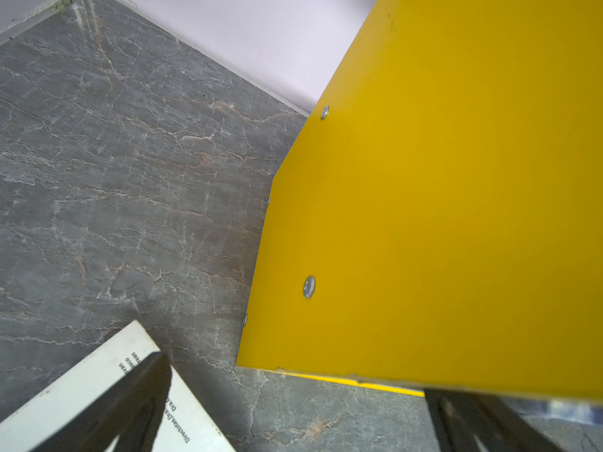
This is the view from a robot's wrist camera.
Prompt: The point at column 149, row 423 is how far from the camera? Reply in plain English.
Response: The range from the camera to the point at column 149, row 423 is 8.2 cm.

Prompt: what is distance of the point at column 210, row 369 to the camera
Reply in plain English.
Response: The distance from the camera to the point at column 210, row 369 is 21.7 cm.

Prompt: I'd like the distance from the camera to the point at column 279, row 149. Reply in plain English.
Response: The photo places the point at column 279, row 149 at a depth of 34.9 cm.

